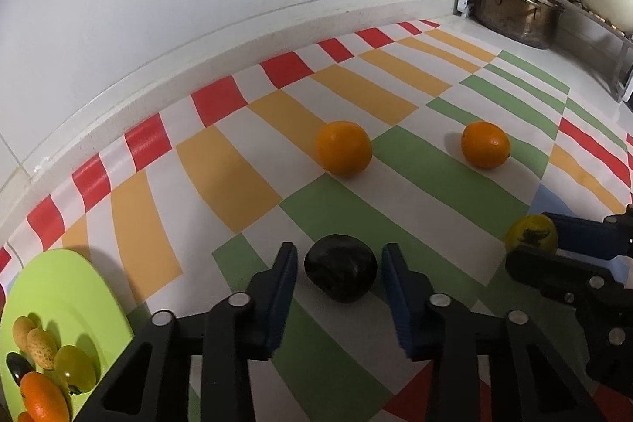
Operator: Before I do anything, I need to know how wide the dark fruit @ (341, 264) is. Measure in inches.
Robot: 1.2 inches
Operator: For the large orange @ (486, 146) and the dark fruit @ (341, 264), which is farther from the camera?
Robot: the large orange
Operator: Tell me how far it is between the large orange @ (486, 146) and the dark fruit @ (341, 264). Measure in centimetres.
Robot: 11.8 centimetres
